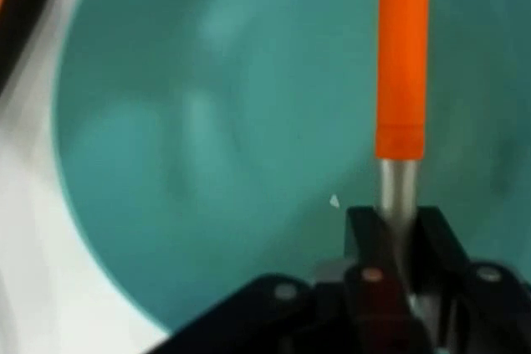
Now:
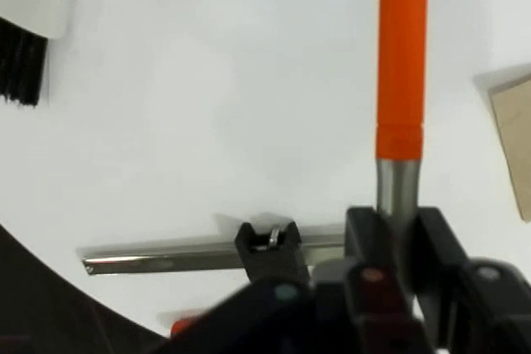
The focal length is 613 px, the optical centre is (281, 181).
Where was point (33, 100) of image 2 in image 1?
out of view
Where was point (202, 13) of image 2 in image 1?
out of view
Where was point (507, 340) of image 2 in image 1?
on the gripper
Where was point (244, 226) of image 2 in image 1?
out of view
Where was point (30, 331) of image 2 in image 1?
out of view
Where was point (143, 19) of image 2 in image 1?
out of view
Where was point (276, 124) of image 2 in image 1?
out of view
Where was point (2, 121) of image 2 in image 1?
out of view
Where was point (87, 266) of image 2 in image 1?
out of view
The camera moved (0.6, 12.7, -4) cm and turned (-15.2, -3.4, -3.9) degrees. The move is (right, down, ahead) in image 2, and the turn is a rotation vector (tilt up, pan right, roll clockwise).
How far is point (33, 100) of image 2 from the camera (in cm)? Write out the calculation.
Match in image 1: out of view, so can't triangulate
Depth by eye ≈ 38.9 cm
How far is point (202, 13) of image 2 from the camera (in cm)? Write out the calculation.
Match in image 1: out of view, so can't triangulate
Depth by eye ≈ 35.4 cm
